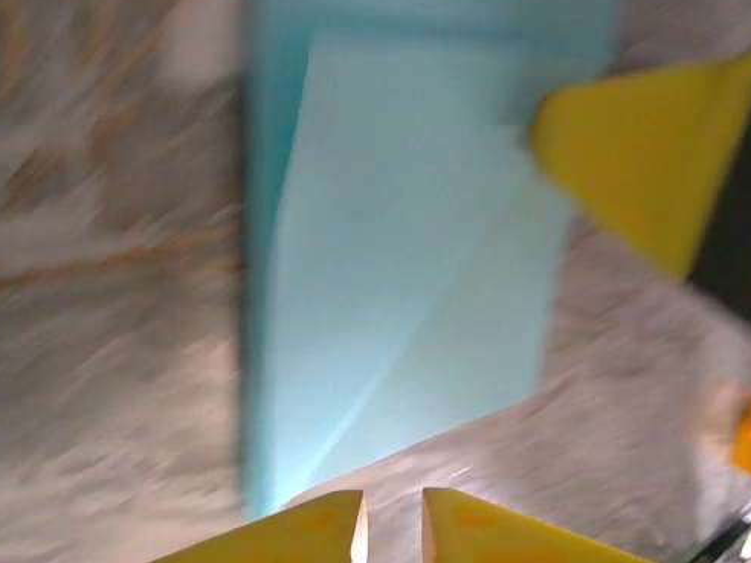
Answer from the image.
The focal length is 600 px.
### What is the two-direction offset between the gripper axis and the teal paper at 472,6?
right 0.6 inches, up 2.9 inches

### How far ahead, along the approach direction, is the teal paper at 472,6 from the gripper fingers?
2.4 inches

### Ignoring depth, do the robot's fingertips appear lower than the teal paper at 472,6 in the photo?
yes

